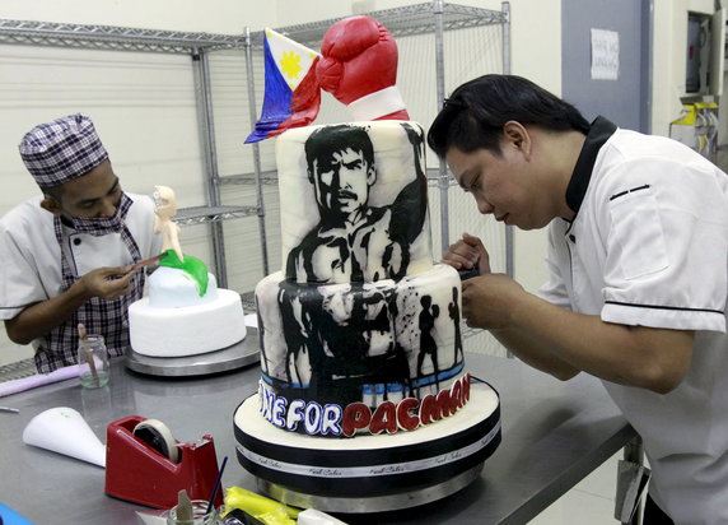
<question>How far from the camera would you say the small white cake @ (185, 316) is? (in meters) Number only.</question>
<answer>2.14</answer>
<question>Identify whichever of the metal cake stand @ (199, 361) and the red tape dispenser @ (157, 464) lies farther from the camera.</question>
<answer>metal cake stand</answer>
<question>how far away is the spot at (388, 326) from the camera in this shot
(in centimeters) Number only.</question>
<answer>150</answer>
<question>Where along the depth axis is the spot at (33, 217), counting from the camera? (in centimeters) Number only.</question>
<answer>251</answer>
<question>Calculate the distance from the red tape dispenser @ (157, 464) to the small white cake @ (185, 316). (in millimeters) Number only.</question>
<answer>603</answer>
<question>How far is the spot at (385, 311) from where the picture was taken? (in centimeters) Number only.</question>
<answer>149</answer>
